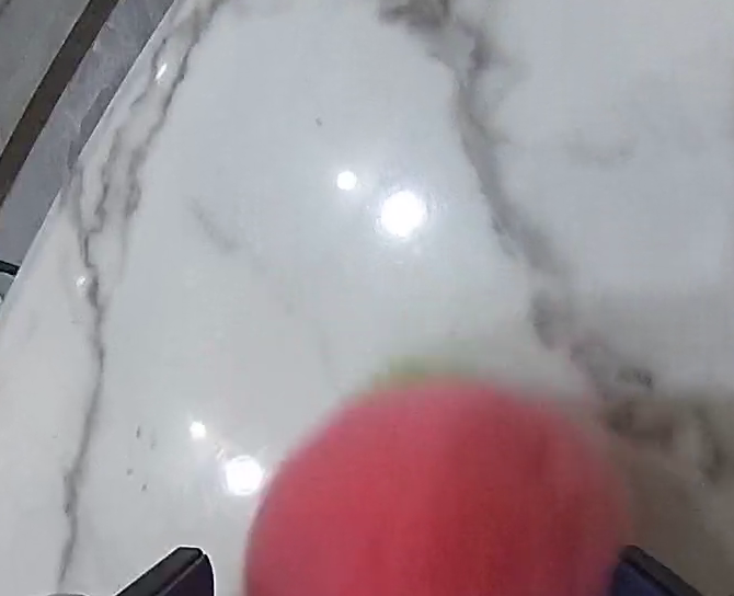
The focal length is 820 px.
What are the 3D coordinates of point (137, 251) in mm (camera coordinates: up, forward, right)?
(17, 272, -78)

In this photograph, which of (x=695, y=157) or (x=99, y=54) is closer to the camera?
(x=695, y=157)

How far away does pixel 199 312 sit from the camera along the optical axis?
0.834 feet

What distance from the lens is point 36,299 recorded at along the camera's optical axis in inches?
11.51

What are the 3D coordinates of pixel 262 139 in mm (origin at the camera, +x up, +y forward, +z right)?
(51, 256, -33)

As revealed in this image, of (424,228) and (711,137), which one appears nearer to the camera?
(711,137)

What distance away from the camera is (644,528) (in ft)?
0.600

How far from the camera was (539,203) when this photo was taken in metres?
0.211

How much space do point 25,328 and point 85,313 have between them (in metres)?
0.035

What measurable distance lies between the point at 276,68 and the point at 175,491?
13.9cm

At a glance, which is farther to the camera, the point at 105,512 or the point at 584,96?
the point at 105,512

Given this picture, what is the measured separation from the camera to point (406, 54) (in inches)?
9.37

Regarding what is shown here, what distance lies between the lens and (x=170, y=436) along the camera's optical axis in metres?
0.251

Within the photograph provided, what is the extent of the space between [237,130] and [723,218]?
15.3 centimetres

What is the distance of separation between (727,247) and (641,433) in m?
0.051

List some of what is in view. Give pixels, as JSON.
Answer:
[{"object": "pink fuzzy ball", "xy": [436, 580]}]

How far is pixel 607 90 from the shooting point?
208 mm

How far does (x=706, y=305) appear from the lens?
186mm
